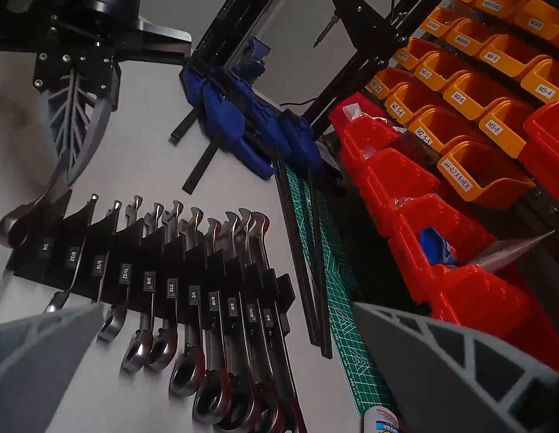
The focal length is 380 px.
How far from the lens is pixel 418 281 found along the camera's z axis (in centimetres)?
37.6

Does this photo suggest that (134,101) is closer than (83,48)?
No

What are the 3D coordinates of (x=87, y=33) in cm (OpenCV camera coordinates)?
(-12.0, -11.7, 21.5)

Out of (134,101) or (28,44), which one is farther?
(134,101)

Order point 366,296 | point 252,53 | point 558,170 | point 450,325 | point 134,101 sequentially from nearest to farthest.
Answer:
1. point 450,325
2. point 558,170
3. point 134,101
4. point 366,296
5. point 252,53

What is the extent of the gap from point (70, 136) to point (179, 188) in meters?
0.18

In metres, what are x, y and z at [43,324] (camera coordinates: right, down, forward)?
(-0.057, 0.027, 0.083)

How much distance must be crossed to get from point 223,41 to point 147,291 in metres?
0.57

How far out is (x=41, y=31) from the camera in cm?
21.3

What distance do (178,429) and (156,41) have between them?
25.4 cm

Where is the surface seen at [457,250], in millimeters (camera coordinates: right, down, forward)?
(215, 41, 464)

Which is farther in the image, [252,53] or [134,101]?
[252,53]

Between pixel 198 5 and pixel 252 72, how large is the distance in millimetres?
1658

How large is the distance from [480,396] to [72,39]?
10.55 inches

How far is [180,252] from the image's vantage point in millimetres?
279

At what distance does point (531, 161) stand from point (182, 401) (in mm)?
384

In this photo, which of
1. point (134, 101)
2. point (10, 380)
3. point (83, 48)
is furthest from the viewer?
point (134, 101)

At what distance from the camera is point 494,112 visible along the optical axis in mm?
504

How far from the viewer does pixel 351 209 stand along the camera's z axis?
0.69 m

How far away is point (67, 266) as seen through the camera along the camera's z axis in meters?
0.22

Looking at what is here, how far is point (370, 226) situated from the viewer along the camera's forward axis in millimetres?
697

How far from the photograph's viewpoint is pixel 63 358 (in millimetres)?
85

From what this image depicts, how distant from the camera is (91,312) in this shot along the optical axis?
0.10m
